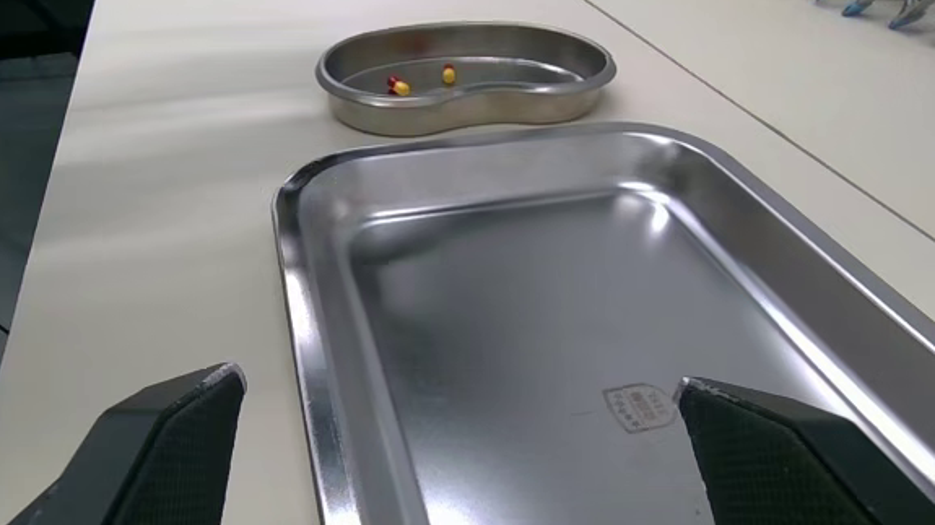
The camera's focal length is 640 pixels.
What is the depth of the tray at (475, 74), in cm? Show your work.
Actual size: about 16.9 cm
Endpoints: (324, 88), (613, 62)
Apparent size = sqrt((613 - 324)^2 + (88 - 62)^2) = 290 px
Depth = focal length * actual size / apparent size = 640 * 16.9 / 290 = 37.3 cm
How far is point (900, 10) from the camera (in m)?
0.473
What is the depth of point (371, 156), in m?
0.290
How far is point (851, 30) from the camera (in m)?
0.478
